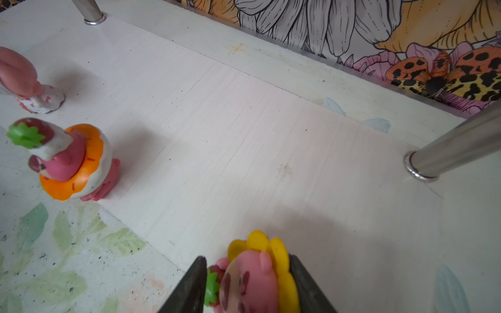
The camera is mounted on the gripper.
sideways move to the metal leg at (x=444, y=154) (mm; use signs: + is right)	161
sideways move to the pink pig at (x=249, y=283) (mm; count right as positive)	3
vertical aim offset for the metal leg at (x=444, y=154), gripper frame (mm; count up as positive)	32
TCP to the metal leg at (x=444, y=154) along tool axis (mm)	66
